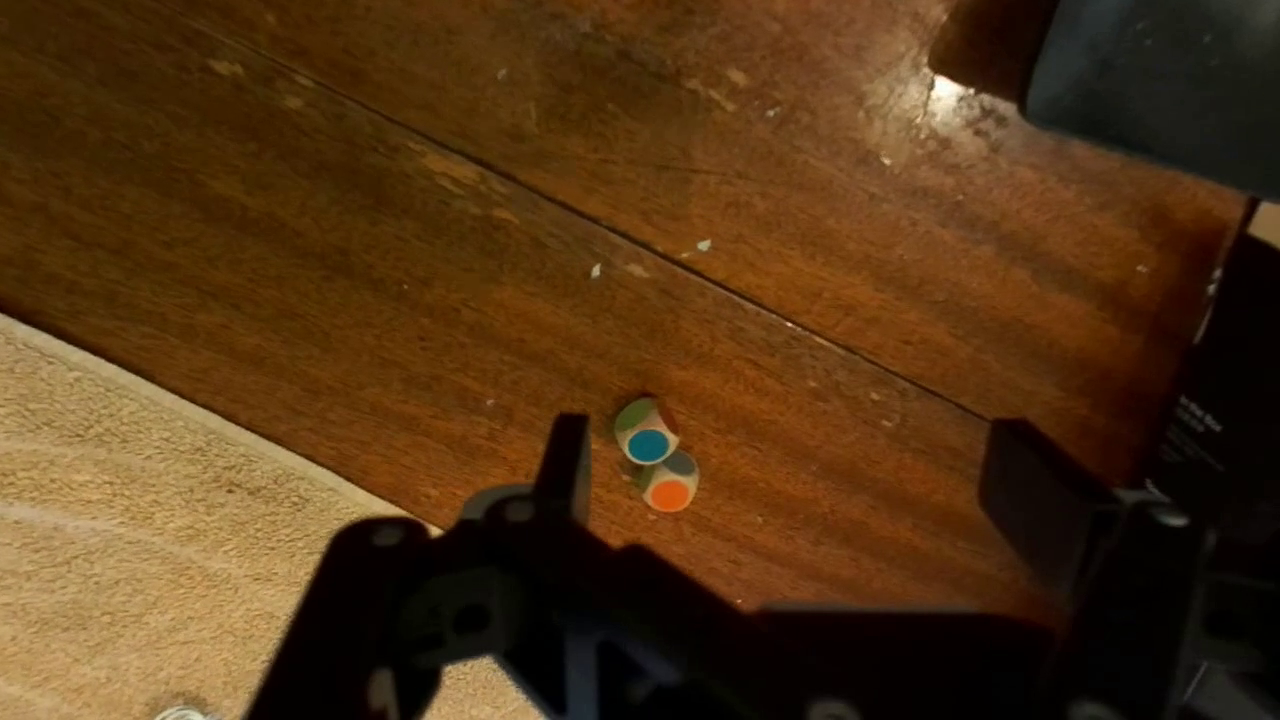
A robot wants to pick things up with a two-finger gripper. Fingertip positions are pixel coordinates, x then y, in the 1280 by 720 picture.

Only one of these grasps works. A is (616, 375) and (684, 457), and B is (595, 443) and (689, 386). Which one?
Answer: B

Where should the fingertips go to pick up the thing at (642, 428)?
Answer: [[565, 441], [728, 396]]

